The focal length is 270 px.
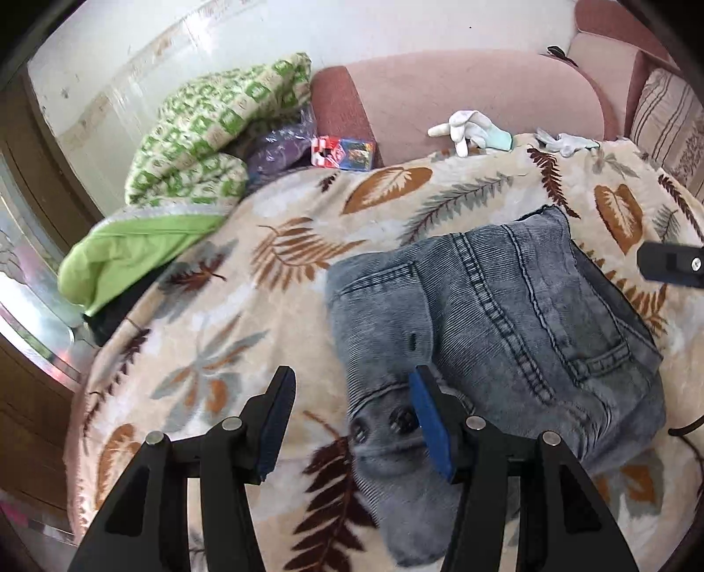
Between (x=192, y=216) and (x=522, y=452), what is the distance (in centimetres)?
46.1

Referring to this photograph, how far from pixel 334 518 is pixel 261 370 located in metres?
0.140

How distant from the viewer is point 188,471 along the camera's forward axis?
6.0 centimetres

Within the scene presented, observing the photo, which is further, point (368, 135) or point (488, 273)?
point (368, 135)

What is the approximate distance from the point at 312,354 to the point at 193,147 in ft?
1.347

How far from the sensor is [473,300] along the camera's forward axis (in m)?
0.162

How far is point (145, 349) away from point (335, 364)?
0.294m

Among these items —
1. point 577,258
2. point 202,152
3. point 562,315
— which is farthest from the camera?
point 202,152

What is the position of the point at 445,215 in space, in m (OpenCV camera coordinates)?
(0.113, -0.105, 0.299)

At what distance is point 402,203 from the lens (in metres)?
0.339

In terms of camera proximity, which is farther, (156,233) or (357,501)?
(156,233)

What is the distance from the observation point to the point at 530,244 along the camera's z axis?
16.3 cm

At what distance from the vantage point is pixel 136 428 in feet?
0.707

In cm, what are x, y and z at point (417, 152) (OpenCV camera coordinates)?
(12.3, -27.9, 43.6)

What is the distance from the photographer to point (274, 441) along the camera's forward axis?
81mm

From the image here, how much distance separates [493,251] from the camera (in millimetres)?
171

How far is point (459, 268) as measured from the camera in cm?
17.9
